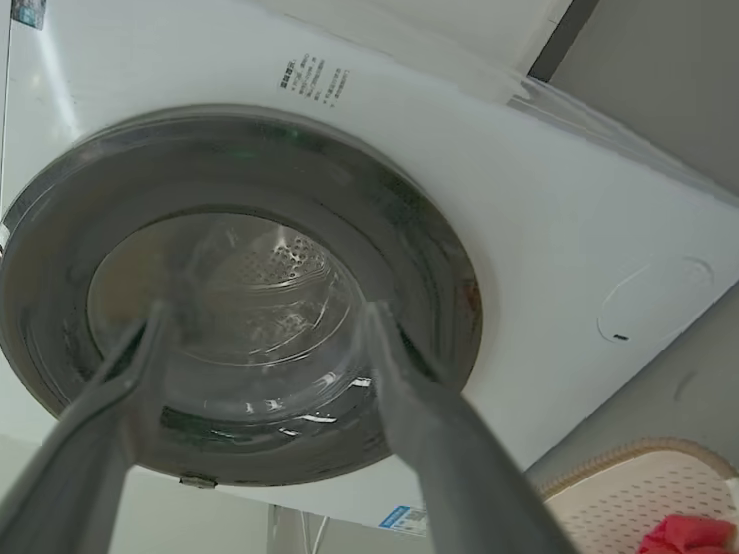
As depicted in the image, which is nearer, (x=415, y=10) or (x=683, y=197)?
(x=683, y=197)

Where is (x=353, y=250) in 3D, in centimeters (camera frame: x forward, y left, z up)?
(44.9, 1.6, 2.4)

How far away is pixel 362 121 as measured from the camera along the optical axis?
40.3 cm

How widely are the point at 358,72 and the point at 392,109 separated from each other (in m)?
0.040

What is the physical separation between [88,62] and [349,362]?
0.411 metres

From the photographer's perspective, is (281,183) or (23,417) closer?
(281,183)

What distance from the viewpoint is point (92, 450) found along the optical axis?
0.070 metres

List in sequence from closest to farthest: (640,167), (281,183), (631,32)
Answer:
1. (281,183)
2. (640,167)
3. (631,32)

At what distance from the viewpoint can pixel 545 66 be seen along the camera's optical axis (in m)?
1.005

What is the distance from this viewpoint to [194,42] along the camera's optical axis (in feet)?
1.144

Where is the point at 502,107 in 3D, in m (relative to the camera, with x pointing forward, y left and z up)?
(0.418, -0.101, 0.133)

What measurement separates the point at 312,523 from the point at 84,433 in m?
1.457

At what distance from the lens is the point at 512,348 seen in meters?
0.579

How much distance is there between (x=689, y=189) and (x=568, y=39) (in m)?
0.610

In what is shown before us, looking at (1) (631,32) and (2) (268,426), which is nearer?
(2) (268,426)

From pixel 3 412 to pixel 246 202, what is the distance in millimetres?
474

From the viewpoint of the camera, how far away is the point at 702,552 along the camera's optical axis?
48.7 cm

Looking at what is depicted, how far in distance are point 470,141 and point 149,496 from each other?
134.1 centimetres

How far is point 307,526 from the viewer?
4.575ft

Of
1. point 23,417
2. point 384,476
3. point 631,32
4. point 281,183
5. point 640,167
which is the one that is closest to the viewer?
point 281,183

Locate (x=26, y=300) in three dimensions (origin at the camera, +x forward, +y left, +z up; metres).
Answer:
(0.425, 0.333, -0.022)

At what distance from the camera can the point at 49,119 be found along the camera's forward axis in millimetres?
370

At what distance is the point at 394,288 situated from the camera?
0.474m
